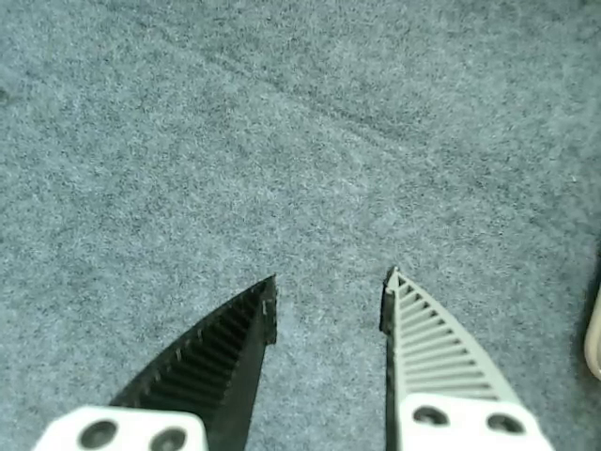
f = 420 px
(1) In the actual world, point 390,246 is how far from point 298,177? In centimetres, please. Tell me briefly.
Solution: ~5.6 cm
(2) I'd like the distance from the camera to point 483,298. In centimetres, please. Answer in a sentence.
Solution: Point 483,298 sits about 20.1 cm away.
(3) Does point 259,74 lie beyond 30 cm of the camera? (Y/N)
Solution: N
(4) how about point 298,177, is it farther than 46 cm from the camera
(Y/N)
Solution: N
